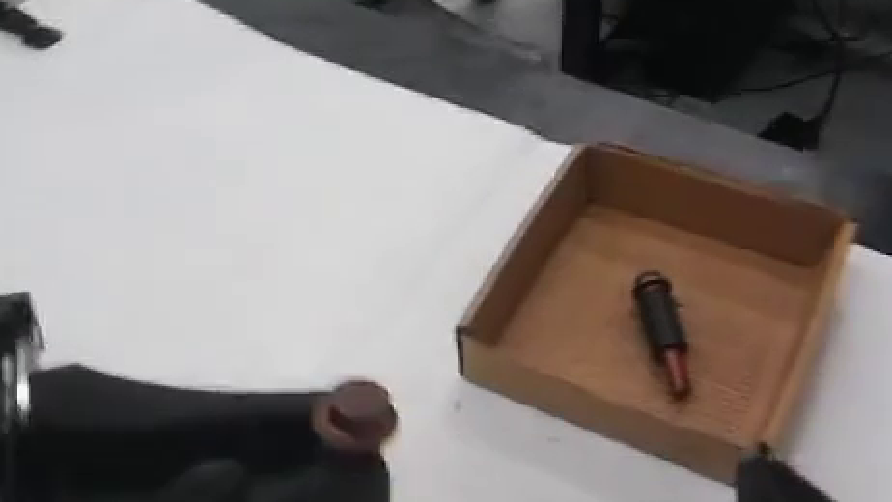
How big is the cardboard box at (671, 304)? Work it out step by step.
Real size: about 15.5 cm
Edges: (510, 242), (812, 359)
Size in the image = sqrt((812 - 510)^2 + (359 - 242)^2) = 324 px
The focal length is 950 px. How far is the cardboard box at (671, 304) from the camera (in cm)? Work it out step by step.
Depth = focal length * real size / size in the image = 950 * 15.5 / 324 = 45.4 cm
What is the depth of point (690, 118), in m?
0.615
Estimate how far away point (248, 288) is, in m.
0.519
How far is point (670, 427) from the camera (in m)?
0.421
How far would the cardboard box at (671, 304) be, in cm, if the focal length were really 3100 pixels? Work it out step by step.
Depth = focal length * real size / size in the image = 3100 * 15.5 / 324 = 148.3 cm
